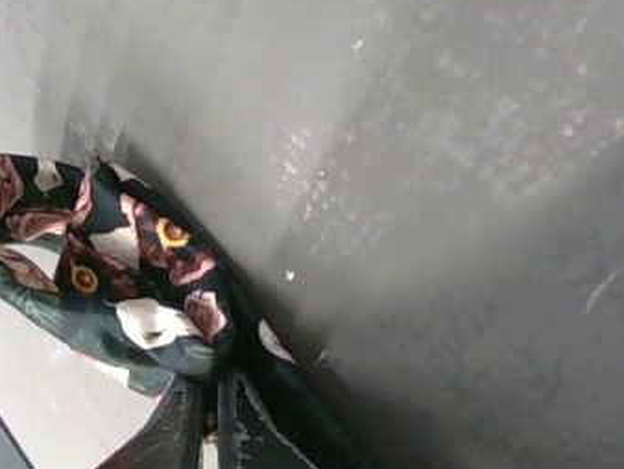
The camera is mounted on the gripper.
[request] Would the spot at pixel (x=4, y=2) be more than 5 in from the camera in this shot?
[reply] Yes.
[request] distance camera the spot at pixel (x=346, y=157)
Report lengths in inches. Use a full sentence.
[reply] The spot at pixel (x=346, y=157) lies at roughly 4.4 in from the camera.
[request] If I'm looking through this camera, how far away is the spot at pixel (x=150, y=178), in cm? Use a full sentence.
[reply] The camera is separated from the spot at pixel (x=150, y=178) by 15.0 cm.
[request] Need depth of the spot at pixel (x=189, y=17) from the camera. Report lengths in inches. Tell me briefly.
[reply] The depth of the spot at pixel (x=189, y=17) is 5.0 in.
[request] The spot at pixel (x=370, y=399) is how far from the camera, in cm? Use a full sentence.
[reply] The spot at pixel (x=370, y=399) lies at roughly 12.7 cm from the camera.
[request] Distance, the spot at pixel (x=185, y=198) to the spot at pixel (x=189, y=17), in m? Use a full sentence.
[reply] The 3D distance between the spot at pixel (x=185, y=198) and the spot at pixel (x=189, y=17) comes to 0.035 m.
